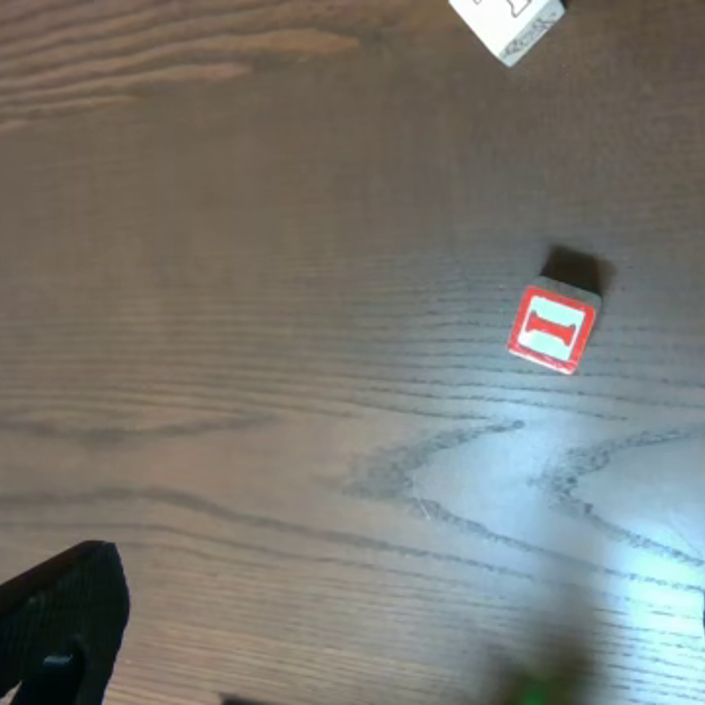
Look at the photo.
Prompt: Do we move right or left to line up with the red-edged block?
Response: right

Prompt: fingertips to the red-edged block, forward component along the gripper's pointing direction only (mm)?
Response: 165 mm

